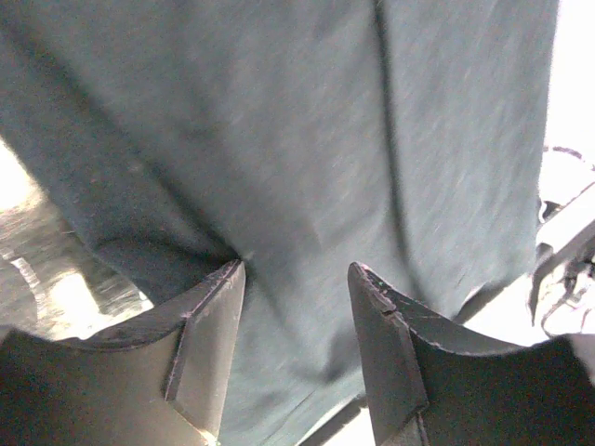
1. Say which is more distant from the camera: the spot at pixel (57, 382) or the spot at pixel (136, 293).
The spot at pixel (136, 293)
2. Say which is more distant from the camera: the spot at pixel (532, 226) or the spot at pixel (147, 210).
The spot at pixel (532, 226)
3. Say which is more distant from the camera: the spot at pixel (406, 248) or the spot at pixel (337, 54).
The spot at pixel (406, 248)
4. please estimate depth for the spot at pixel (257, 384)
Approximately 7.1 inches
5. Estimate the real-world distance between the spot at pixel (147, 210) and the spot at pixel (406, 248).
Approximately 5.5 inches
